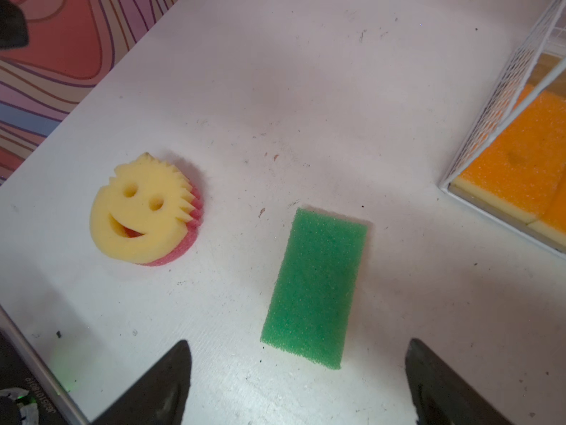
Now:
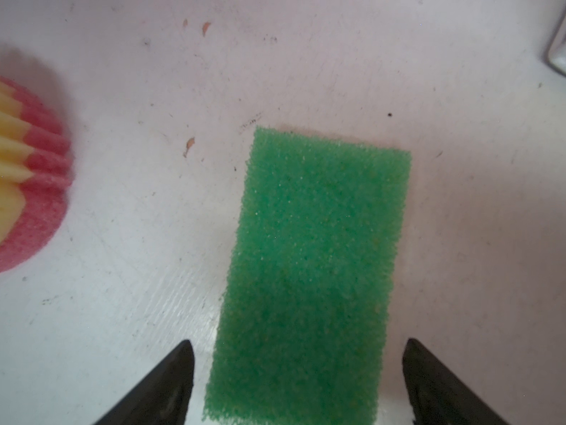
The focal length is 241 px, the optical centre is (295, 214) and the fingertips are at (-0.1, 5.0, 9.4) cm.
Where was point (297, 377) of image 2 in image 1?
[307, 325]
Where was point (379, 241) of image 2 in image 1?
[350, 264]
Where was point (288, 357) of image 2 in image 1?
[303, 315]
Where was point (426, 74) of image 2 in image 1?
[381, 188]
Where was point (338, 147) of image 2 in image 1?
[334, 220]
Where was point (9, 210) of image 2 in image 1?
[182, 234]
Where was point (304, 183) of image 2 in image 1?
[317, 235]
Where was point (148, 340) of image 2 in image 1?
[230, 308]
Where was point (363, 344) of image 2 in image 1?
[339, 313]
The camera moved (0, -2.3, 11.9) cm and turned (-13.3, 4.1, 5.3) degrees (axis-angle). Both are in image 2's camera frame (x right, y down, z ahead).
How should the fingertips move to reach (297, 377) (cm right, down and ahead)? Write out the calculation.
Match in image 1: (307, 325)
Lens distortion: small
Corrected for the turn = (307, 325) rotated by (13.3, -4.1, -5.3) degrees = (296, 262)
Shift in y = 262 - 377 = -115 px
Pixels from centre = 262 - 214 = 48 px
Depth = (focal length * move down - pixels from centre * move ahead) / shift = (241 * (-2.3) - 48 * 11.9) / (-115) = (-554.3 - 571.2) / (-115) = -1125.5 / (-115) = 9.8 cm
Right of the camera: about 0.1 cm
Down from the camera: about 6.1 cm
From the fingertips = (right, down, depth) - fingertips = (0.1, 6.1, 9.8) - (-0.1, 5.0, 9.4) = (0.2, 1.1, 0.4) cm
Between the fingers? maybe
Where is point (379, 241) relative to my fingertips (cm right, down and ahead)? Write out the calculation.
Match in image 1: (350, 264)
Lens distortion: small
Corrected for the turn = (350, 264) rotated by (13.3, -4.1, -5.3) degrees = (333, 203)
Shift in x = 333 - 379 = -46 px
Pixels from centre = 333 - 295 = 38 px
Depth = (focal length * move right - pixels from centre * move ahead) / shift = (241 * 0 - 38 * 11.9) / (-46) = (0 - 452.2) / (-46) = -452.2 / (-46) = 9.8 cm
Right of the camera = (x - centre x) * depth / focal length = (379 - 295) * 9.8 / 241 = 3.4 cm
Down from the camera = (y - centre y) * depth / focal length = (241 - 214) * 9.8 / 241 = 1.1 cm
From the fingertips = (right, down, depth) - fingertips = (3.4, 1.1, 9.8) - (-0.1, 5.0, 9.4) = (3.5, -3.9, 0.4) cm
Between the fingers? no
